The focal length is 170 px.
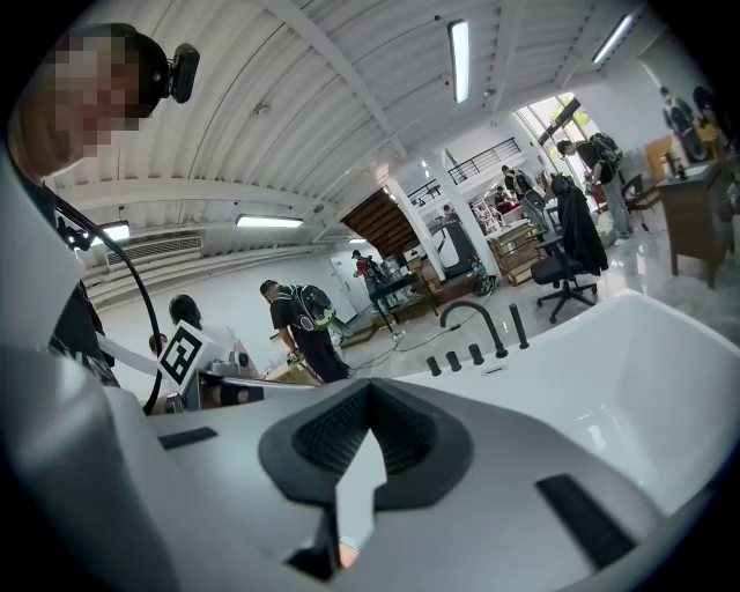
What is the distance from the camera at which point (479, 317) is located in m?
1.98

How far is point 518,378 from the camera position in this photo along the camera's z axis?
19.77 inches

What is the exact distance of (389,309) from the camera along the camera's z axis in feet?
11.12

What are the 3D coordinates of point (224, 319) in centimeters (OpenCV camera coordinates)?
(-230.3, 40.2, 227.9)

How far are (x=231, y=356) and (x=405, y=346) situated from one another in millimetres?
2407

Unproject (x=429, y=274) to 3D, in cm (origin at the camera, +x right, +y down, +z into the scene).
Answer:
(111.0, -37.2, 320.0)

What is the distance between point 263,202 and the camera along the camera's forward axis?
2006 mm

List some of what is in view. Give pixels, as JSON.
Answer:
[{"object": "tub", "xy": [648, 348]}]

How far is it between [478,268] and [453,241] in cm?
72.1

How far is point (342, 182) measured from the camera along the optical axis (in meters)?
2.66

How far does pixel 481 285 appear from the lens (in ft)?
7.86

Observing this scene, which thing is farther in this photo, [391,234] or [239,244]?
[391,234]

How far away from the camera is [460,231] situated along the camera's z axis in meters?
2.99

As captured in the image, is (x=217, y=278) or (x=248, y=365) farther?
(x=217, y=278)

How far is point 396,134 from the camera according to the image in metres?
1.83

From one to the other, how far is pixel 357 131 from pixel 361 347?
3398mm

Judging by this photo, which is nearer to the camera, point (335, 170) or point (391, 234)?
point (335, 170)

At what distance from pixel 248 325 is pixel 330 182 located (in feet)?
8.84
